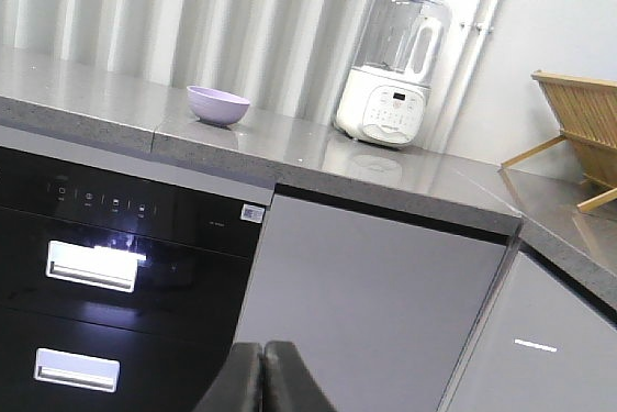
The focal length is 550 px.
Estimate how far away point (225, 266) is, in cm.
106.7
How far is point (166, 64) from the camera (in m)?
1.524
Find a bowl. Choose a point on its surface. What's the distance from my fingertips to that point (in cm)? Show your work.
Where the fingertips would meet: at (266, 385), depth: about 12.0 cm
Bowl: at (215, 107), depth: about 109.8 cm
Forward = object depth - fingertip depth = 109.8 - 12.0 = 97.8 cm
Right of the fingertips: about -10.1 cm
Down from the fingertips: about -31.5 cm
Total distance = sqrt(forward^2 + right^2 + down^2) = sqrt(97.8^2 + (-10.1)^2 + (-31.5)^2) = 103.2 cm
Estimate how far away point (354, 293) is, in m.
1.095
